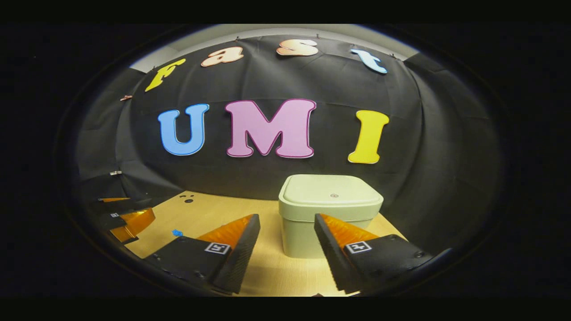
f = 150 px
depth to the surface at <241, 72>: 46cm
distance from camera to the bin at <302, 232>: 26cm
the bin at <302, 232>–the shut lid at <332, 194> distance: 11cm
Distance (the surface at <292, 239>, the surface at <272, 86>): 59cm
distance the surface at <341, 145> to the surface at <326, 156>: 8cm
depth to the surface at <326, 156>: 60cm
